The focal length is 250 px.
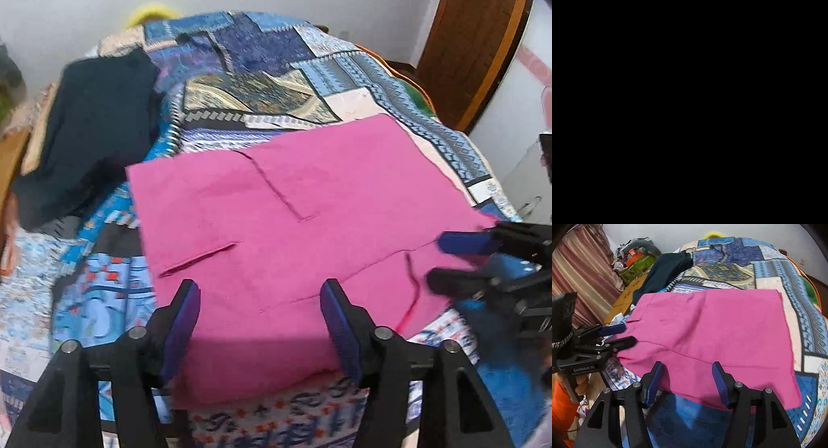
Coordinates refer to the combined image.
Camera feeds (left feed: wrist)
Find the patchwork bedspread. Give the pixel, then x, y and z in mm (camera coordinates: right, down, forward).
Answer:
[269, 52], at (-8, -399, 476)

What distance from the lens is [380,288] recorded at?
126 mm

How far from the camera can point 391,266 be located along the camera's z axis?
0.138 m

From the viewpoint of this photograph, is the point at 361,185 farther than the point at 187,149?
No

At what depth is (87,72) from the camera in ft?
0.915

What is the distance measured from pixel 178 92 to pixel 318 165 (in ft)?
0.810

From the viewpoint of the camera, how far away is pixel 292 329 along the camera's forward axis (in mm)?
106

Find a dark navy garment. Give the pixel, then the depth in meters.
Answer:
(96, 132), 0.236 meters

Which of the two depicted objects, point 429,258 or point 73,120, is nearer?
point 429,258

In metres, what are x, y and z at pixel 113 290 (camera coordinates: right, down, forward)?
(-0.101, 0.042, 0.127)

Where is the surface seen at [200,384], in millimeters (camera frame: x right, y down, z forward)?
(-30, 68, 84)

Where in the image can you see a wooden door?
(471, 36)

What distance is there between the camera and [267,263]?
0.442ft

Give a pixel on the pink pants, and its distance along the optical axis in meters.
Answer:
(298, 221), 0.164 meters

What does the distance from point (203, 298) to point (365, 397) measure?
0.094m

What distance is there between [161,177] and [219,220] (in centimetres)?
6.6

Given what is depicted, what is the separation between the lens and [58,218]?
0.823 ft

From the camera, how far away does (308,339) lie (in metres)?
0.102

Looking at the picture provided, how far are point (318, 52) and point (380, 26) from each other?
1627 millimetres

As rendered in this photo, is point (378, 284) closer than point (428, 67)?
Yes

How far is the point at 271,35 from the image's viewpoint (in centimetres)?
48.3
